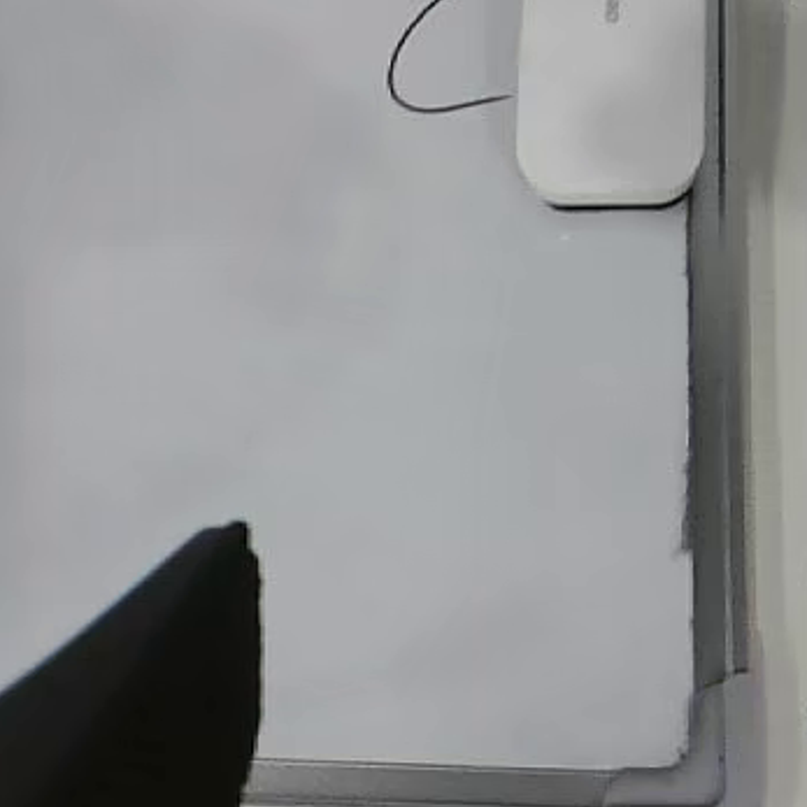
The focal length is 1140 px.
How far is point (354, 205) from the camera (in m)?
0.40
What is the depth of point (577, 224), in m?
0.39
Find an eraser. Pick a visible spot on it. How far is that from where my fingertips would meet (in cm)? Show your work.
Where the fingertips would meet: at (531, 596), depth ~ 12.1 cm
Eraser: at (608, 31), depth ~ 38.3 cm
Forward = object depth - fingertip depth = 38.3 - 12.1 = 26.2 cm
Right of the fingertips ~ 2.3 cm
Down from the fingertips ~ -13.5 cm
Distance = sqrt(forward**2 + right**2 + down**2) = sqrt(26.2**2 + 2.3**2 + (-13.5)**2) = 29.6 cm
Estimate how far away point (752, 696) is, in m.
0.35
